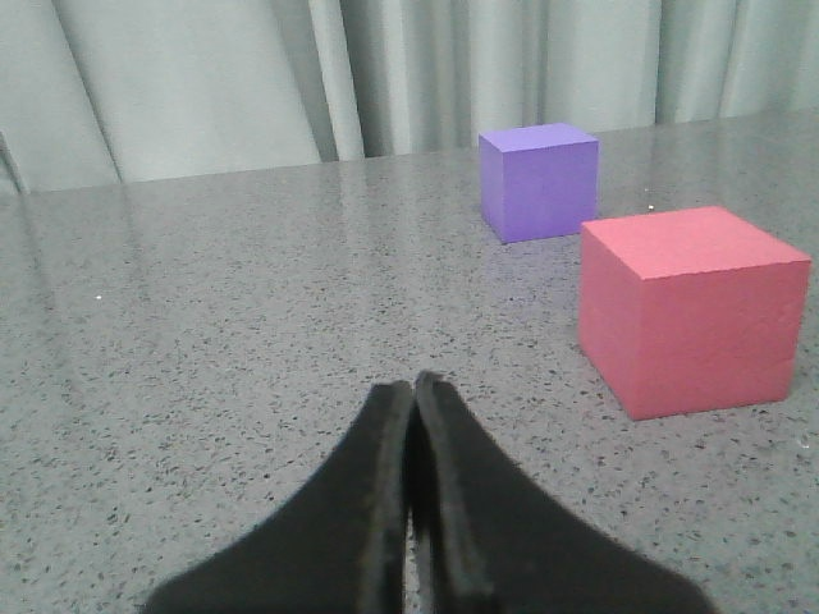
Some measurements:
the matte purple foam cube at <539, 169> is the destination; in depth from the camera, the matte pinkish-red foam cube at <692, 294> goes farther
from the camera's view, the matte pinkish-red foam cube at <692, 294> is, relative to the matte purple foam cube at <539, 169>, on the right.
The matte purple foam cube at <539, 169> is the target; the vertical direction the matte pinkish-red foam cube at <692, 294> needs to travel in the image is up.
